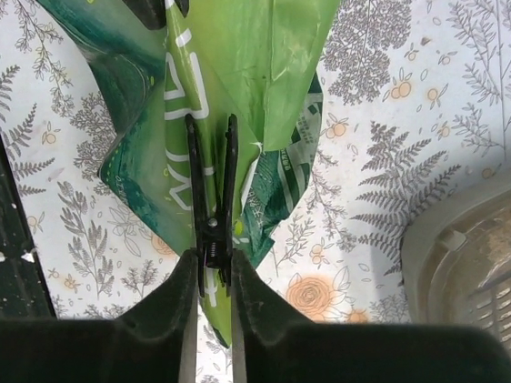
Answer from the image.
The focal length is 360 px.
How far must the jaws travel forward to reach the level of the green bag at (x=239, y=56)?
(A) 1.9 centimeters
(B) 3.5 centimeters
(C) 11.2 centimeters
(D) 6.2 centimeters

D

From fingertips to the thin black clip, what's the distance?
(A) 1.3 centimeters
(B) 5.1 centimeters
(C) 9.9 centimeters
(D) 2.6 centimeters

A

Which side of the fingers is the green bag on, and how far over?

0.9 centimeters to the right

